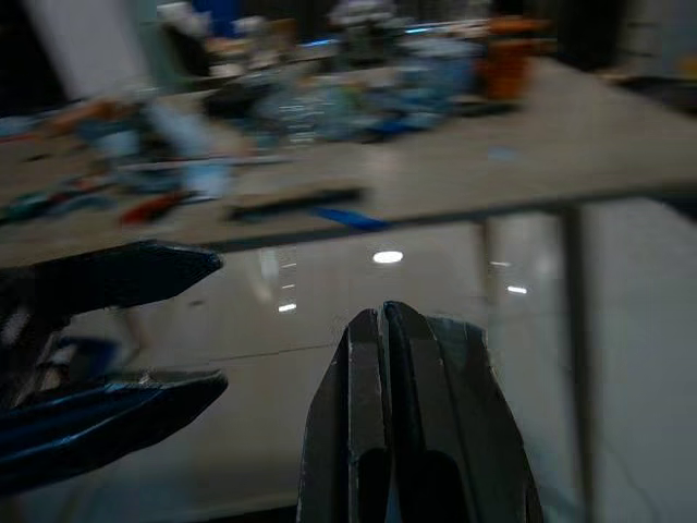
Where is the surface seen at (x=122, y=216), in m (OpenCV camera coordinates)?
(-0.238, -0.041, 0.466)

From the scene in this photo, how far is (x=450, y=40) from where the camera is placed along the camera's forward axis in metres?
0.731

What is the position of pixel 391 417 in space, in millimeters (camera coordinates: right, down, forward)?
(7, 27, 73)

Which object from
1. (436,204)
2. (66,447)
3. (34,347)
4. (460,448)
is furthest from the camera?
(436,204)

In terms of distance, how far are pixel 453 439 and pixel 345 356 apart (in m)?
0.024

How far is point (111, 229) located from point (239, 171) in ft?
0.506

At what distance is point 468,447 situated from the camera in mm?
68

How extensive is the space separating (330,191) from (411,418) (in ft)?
1.225

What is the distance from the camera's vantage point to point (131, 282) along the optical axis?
7.28 inches

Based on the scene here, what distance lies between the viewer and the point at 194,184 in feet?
1.646

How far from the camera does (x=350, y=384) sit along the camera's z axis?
7.6cm

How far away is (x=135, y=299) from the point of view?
0.617 feet

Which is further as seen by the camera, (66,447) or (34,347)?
(34,347)

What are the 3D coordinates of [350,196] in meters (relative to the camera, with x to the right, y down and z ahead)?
(0.001, -0.057, 0.438)

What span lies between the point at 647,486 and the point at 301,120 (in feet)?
2.937

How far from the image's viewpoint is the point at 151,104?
642 millimetres

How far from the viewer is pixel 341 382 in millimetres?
77

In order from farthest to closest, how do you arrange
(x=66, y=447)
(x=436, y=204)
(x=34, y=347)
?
(x=436, y=204)
(x=34, y=347)
(x=66, y=447)

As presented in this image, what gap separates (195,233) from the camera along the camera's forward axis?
1.380 feet

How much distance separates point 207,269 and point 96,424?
81 millimetres

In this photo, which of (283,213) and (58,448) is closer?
(58,448)

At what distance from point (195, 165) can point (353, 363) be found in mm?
502

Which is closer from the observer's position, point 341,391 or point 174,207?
point 341,391
